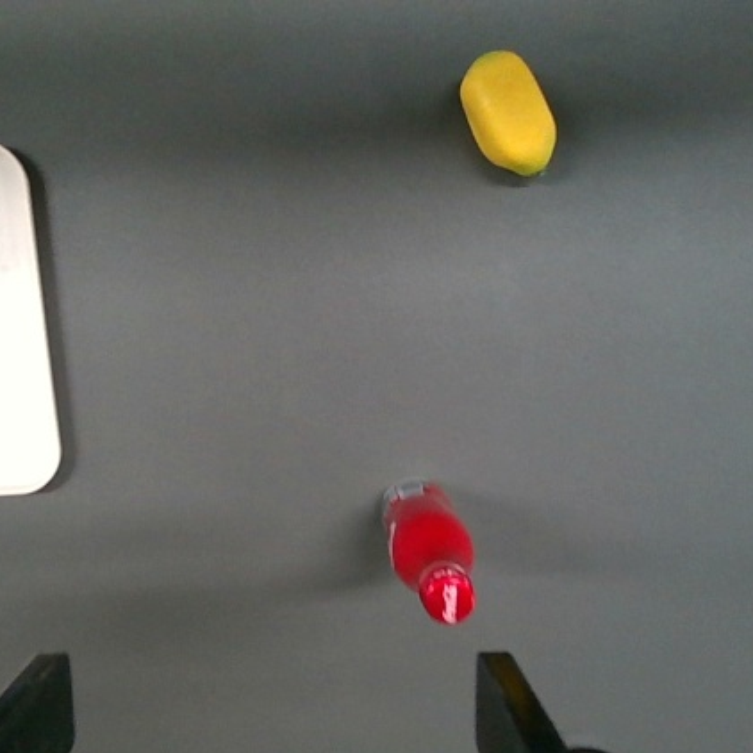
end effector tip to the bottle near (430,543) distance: 26.6 cm
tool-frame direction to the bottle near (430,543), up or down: down
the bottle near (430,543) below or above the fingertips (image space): above
